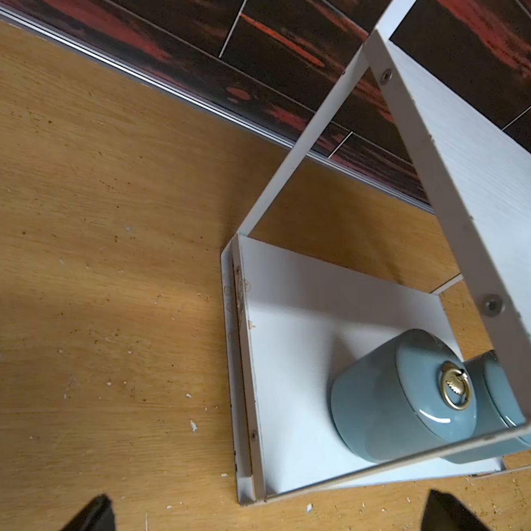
[INFO] the blue canisters at (381, 410) side-to-side offset (metres): 0.08 right
[INFO] the blue canisters at (381, 410) camera range (metres): 0.24
